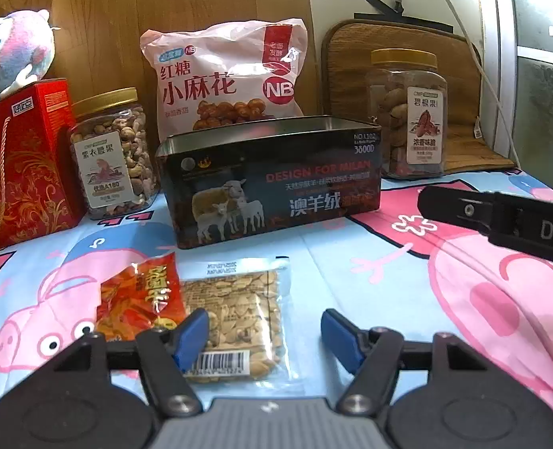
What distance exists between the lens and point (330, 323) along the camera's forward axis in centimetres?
13.3

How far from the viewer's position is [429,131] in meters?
0.325

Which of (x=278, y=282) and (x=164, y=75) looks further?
(x=164, y=75)

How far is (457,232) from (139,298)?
0.265 meters

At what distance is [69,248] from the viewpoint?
0.869 ft

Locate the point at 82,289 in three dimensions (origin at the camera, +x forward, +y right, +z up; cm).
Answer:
(20.1, -15.9, -5.0)

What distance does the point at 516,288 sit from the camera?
0.166 meters

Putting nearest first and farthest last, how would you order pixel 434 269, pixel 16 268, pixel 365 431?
pixel 365 431, pixel 434 269, pixel 16 268

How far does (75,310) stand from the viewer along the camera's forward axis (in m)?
0.179

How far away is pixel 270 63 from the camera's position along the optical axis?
365 mm

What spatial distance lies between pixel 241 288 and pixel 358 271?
8.3cm

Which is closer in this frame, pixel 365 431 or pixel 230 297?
pixel 365 431

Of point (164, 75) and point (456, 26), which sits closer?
point (164, 75)

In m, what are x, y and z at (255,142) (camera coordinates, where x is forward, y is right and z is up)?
(0.225, -0.016, 0.064)

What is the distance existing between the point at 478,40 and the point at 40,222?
0.855 meters

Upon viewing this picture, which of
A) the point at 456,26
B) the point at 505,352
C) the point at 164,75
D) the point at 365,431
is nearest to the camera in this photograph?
the point at 365,431

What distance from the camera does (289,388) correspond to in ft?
0.419

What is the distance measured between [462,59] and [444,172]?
0.293 metres

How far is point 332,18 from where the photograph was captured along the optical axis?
15.25 inches

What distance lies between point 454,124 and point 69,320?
26.32 inches

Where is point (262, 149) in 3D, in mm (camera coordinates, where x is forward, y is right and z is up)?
(229, -11, 59)

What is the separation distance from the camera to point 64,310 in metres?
0.178

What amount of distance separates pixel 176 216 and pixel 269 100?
0.210m
